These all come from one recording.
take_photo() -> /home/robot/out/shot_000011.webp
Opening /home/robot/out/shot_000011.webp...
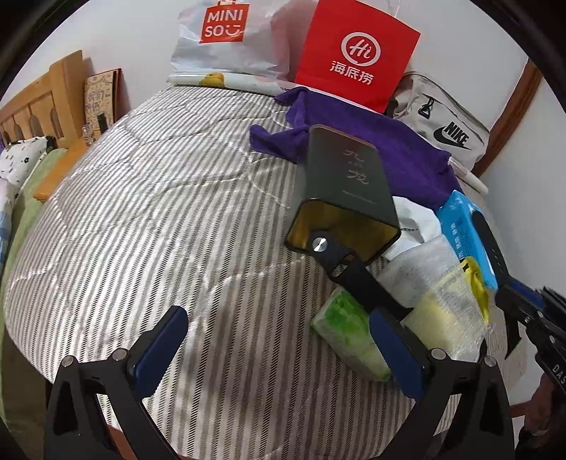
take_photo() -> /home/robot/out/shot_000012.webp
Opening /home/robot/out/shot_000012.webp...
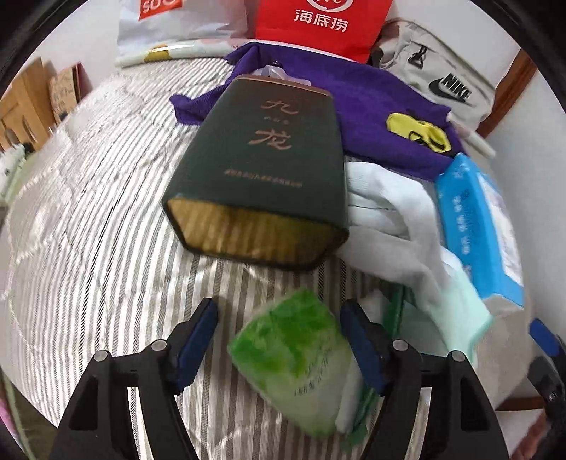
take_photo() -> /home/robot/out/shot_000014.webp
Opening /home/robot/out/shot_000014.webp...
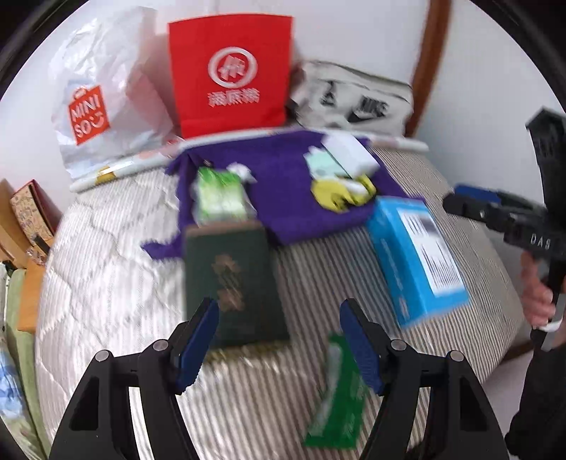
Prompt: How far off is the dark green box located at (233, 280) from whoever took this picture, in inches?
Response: 6.7

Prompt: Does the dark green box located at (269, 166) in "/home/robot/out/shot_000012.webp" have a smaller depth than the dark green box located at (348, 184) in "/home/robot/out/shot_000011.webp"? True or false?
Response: True.

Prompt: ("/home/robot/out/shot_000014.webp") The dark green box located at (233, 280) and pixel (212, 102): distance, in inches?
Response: 14.4

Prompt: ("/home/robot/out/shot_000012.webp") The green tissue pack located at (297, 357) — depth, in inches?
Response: 3.8

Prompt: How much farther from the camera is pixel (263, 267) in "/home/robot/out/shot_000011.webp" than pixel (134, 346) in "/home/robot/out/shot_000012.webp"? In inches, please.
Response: 2.7

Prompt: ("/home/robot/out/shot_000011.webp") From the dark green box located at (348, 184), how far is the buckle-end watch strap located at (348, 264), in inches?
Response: 2.3

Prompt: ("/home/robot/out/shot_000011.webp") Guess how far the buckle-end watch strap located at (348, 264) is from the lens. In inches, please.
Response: 6.0

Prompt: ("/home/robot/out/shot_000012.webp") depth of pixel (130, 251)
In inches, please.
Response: 4.8

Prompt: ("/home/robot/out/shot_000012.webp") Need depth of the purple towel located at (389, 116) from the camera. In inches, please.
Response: 8.2

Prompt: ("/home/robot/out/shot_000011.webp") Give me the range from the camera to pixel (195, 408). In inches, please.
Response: 4.2

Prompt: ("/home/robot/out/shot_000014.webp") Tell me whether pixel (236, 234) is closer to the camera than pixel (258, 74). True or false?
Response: True.

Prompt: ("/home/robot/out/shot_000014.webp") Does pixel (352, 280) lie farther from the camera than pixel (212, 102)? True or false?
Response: False.

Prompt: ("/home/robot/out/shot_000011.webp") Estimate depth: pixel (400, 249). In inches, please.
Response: 6.8

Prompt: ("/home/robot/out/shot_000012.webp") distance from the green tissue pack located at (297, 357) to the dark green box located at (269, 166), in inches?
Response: 3.5

